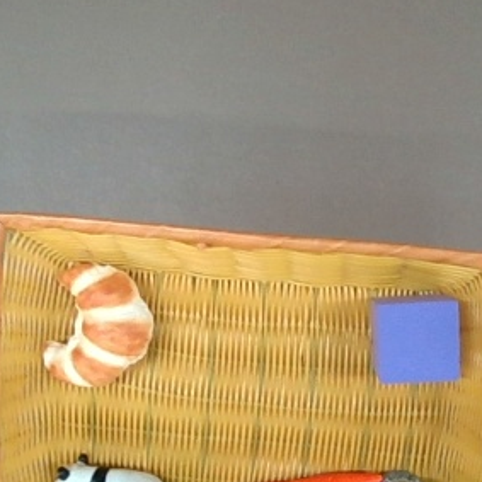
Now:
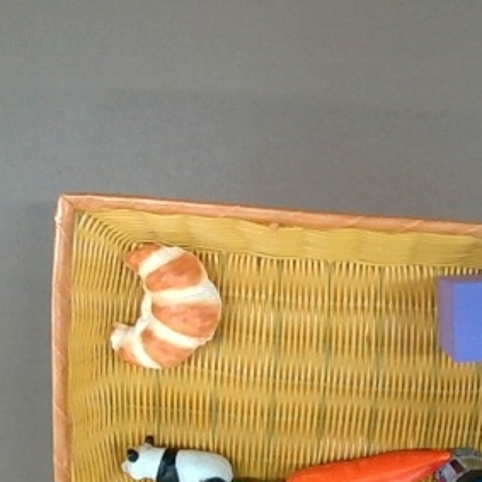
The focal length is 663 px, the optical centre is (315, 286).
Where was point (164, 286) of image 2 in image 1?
[93, 305]
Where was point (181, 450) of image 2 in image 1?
[113, 469]
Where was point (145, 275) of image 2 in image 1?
[77, 293]
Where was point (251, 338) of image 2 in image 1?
[185, 357]
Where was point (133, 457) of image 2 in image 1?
[64, 475]
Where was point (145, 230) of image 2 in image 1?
[80, 249]
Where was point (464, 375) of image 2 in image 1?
[398, 397]
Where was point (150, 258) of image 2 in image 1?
[82, 276]
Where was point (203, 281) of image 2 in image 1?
[134, 300]
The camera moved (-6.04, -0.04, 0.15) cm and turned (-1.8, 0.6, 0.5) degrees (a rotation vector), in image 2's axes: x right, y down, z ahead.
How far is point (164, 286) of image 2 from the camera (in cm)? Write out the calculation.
Match in image 1: (93, 305)
Lens distortion: small
Without the rotation = (93, 305) rotated by (1.8, -0.6, -0.5) degrees = (85, 286)
Disparity in x = 85 − 164 = -79 px
Pixels from centre = 85 − 315 = -230 px
Depth = (focal length × move right − pixels from centre × move ahead) / disparity = (663 × (-6.04) − (-230) × 0.15) / (-79) = (-4004.52 − (-34.5)) / (-79) = -3970.02 / (-79) = 50.3 cm
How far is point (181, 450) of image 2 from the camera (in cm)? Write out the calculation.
Match in image 1: (113, 469)
Lens distortion: small
Without the rotation = (113, 469) rotated by (1.8, -0.6, -0.5) degrees = (109, 449)
Disparity in x = 109 − 181 = -72 px
Pixels from centre = 109 − 315 = -206 px
Depth = (focal length × move right − pixels from centre × move ahead) / disparity = (663 × (-6.04) − (-206) × 0.15) / (-72) = (-4004.52 − (-30.9)) / (-72) = -3973.62 / (-72) = 55.2 cm
